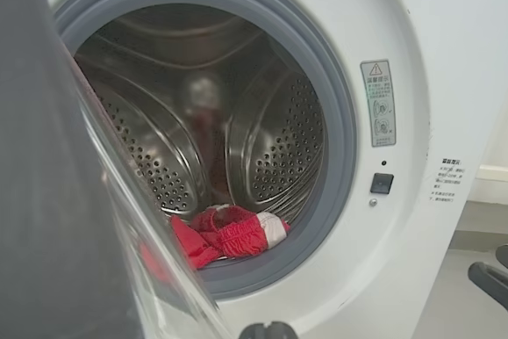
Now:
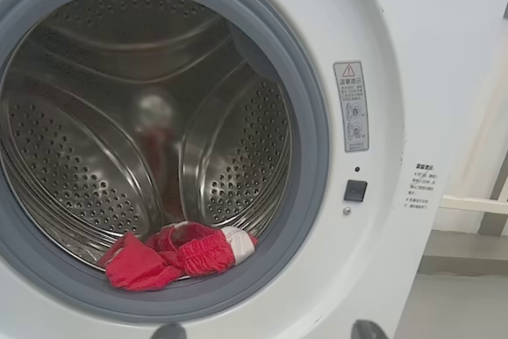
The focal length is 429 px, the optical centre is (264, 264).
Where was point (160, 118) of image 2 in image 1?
[209, 100]
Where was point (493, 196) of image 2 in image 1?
out of view
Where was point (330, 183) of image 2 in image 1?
[357, 176]
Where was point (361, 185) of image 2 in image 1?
[388, 178]
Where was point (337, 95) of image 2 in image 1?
[364, 93]
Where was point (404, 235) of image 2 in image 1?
[430, 227]
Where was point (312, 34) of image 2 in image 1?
[339, 37]
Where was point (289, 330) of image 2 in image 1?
[316, 310]
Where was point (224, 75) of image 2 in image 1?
[269, 57]
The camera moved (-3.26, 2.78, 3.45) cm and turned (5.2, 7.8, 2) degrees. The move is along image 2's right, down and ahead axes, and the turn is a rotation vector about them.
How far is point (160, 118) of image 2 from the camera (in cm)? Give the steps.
Same point in image 1: (209, 100)
Lens distortion: small
Corrected for the turn = (209, 100) rotated by (-5.2, -7.8, -2) degrees = (146, 142)
Shift in y = 142 − 118 = 24 px
Pixels from centre = 142 − 264 = -122 px
Depth = (focal length × move down − pixels from centre × move ahead) / shift = (429 × 2.78 − (-122) × 3.45) / 24 = (1192.62 − (-420.9)) / 24 = 1613.52 / 24 = 67.2 cm
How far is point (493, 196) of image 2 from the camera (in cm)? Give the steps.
Same point in image 1: out of view, so can't triangulate
Depth by eye ≈ 153.5 cm
